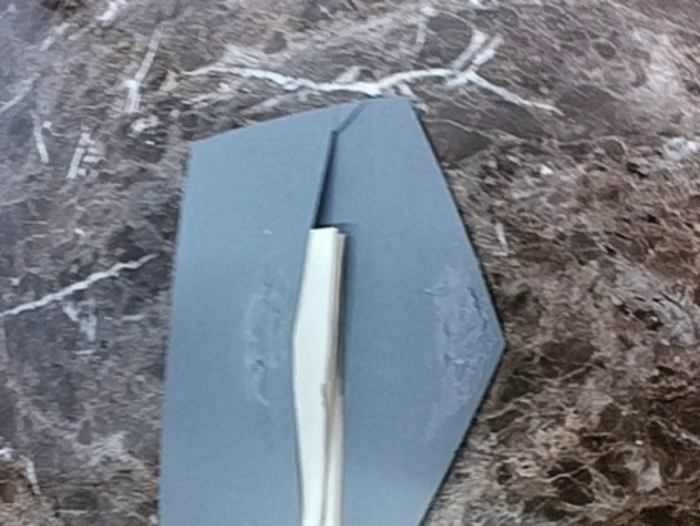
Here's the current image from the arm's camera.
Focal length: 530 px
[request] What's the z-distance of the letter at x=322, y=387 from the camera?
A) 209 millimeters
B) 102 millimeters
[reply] A
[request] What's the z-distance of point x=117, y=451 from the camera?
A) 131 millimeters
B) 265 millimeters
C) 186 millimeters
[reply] B
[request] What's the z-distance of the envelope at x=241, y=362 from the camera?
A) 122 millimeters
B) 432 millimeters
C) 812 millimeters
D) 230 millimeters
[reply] D
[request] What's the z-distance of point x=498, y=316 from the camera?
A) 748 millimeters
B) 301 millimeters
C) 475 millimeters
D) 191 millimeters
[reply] D
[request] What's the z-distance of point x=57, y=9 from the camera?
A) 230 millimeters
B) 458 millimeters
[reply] B
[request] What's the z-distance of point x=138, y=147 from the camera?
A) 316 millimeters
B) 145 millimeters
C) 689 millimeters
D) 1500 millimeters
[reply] A
